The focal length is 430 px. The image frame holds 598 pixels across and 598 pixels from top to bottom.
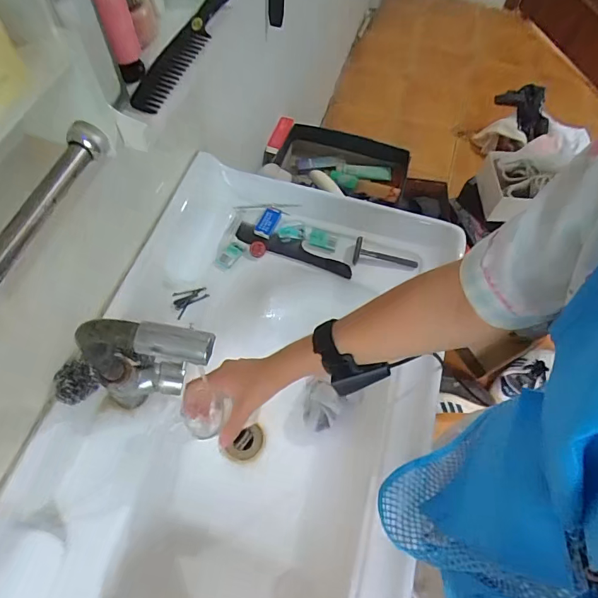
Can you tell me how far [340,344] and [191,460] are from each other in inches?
13.73

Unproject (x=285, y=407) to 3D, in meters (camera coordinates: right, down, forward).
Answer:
(-0.022, 0.179, 0.704)

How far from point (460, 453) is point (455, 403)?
2.425 feet

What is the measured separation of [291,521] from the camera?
0.618 metres

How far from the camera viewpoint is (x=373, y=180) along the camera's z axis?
112.0 cm

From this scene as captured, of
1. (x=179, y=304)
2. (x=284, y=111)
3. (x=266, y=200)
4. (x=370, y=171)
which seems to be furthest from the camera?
(x=284, y=111)

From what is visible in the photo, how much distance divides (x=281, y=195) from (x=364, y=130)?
135.5 cm

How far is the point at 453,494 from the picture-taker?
0.494 m

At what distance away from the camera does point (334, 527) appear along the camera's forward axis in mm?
595

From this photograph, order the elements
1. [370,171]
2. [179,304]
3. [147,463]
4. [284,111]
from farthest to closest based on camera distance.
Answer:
[284,111], [370,171], [179,304], [147,463]

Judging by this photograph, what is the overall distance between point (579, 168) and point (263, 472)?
574 mm

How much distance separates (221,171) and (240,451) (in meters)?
0.452

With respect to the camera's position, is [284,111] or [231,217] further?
[284,111]

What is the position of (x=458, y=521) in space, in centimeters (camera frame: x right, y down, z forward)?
(17.2, 24.0, 45.7)

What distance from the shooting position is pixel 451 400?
1207 mm

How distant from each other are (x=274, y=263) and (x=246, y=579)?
17.75 inches

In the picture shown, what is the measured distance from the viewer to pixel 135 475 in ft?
1.905

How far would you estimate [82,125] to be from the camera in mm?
326

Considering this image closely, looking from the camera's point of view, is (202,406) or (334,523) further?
(334,523)

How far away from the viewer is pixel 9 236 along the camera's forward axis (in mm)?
358

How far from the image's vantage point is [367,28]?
5.758ft

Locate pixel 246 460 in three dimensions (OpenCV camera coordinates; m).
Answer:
(-0.083, 0.253, 0.667)

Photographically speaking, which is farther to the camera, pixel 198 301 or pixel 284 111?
pixel 284 111
